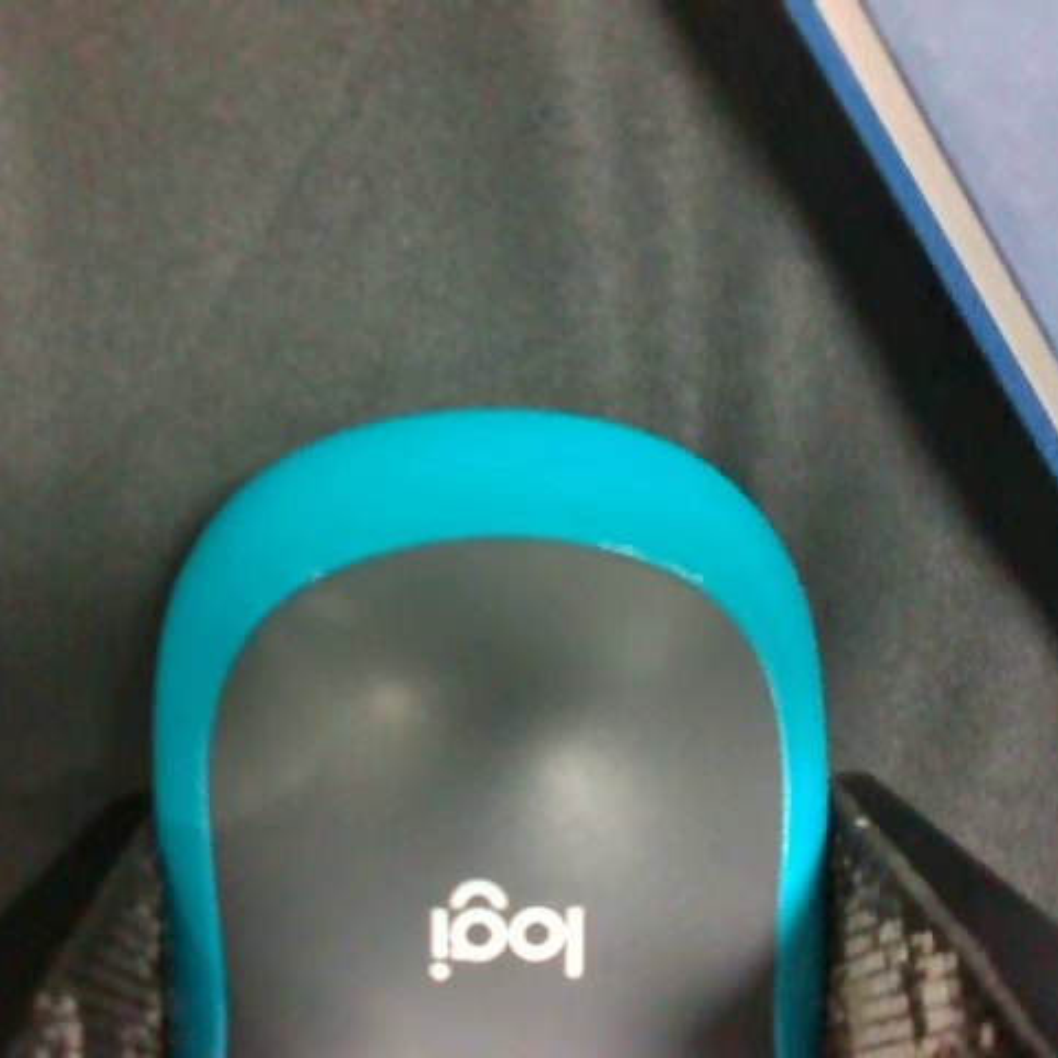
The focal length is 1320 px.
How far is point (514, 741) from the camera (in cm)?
9.4
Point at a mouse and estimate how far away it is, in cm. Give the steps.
Position in the image: (492, 743)
Edge pixels: (155, 733), (825, 733)
Size in the image = 825 - 155 = 670 px
Physical size ≈ 5.2 cm
Depth = focal length * physical size / size in the image = 1320 * 5.2 / 670 = 10.2 cm
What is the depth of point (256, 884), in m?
0.095
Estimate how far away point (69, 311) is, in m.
0.116
